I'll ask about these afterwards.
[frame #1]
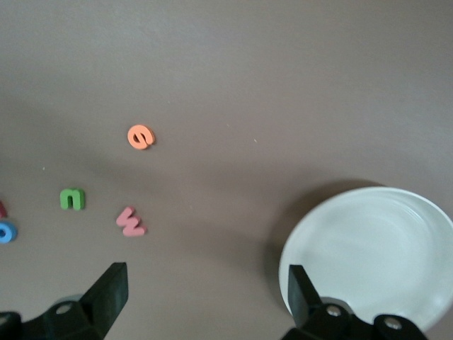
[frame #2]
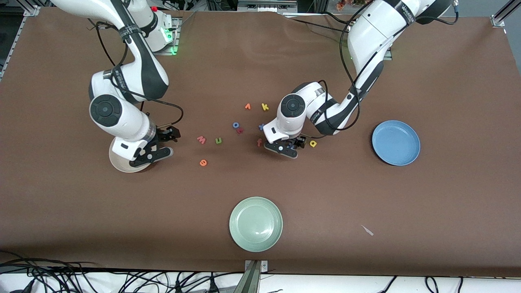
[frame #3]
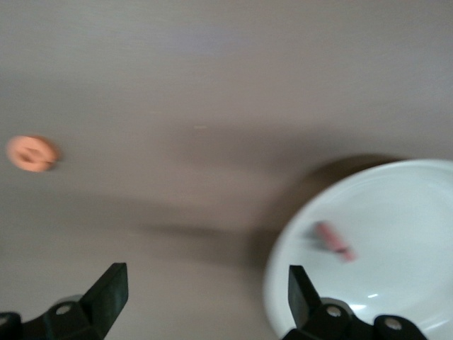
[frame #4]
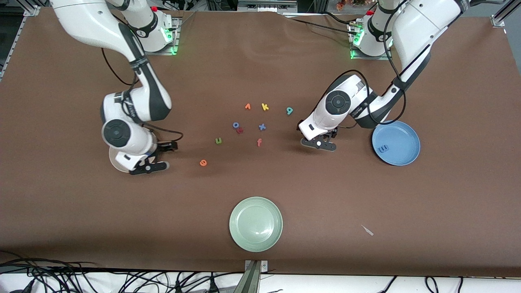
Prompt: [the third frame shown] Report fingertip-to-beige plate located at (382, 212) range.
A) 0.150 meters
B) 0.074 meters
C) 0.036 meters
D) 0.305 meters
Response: A)

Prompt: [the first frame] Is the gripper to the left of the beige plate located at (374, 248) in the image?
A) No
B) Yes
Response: B)

